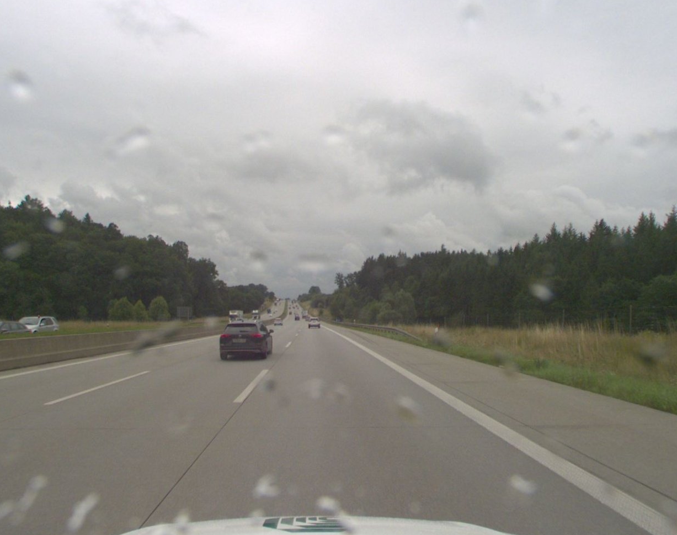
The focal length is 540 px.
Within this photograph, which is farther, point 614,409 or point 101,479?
point 614,409

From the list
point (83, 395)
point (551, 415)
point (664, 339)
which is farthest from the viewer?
point (664, 339)

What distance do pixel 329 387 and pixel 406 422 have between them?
13.0 ft

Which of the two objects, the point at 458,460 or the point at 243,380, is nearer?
the point at 458,460

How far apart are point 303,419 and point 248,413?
104 cm

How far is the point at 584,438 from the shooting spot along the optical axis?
6657 mm

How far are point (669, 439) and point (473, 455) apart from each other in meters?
2.68

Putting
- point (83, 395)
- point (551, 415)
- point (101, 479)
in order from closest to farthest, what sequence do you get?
point (101, 479), point (551, 415), point (83, 395)

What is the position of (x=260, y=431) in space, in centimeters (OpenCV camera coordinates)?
(-107, 218, 699)

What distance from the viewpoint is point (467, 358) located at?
19223 mm

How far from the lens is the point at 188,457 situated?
5.60 metres

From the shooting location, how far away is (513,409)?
28.6ft

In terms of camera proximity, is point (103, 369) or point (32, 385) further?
point (103, 369)

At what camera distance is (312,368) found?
15678 mm

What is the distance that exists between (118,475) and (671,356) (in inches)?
622

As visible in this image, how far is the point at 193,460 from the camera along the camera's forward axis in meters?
5.53

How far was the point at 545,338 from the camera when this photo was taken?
23988 mm

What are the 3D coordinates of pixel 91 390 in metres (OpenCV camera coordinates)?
(-5.45, 2.64, 11.18)

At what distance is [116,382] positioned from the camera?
495 inches

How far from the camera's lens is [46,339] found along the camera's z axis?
19.0 metres

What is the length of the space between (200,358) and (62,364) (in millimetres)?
4946

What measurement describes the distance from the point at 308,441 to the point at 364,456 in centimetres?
90

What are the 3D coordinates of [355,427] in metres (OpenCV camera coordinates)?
(0.21, 2.17, 7.25)
